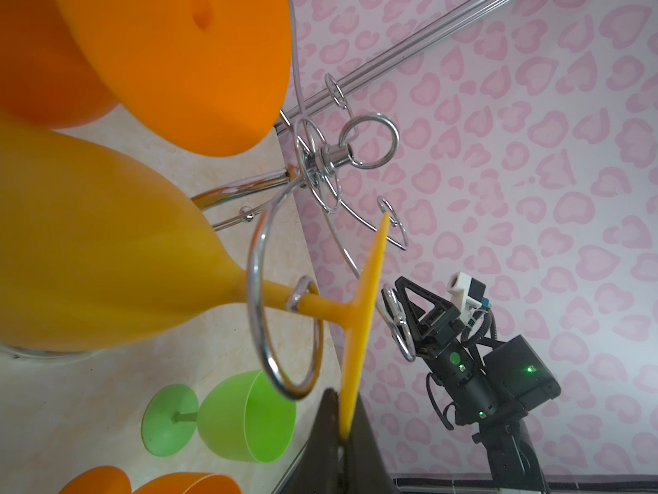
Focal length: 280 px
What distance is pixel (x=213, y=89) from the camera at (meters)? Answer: 0.083 meters
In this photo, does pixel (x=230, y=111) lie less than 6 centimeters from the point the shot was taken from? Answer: no
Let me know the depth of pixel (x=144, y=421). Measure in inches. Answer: 13.2 inches
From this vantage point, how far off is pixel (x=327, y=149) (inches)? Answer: 6.4 inches
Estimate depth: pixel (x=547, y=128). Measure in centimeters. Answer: 58.5 centimeters
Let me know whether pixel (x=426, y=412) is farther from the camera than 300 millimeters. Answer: yes
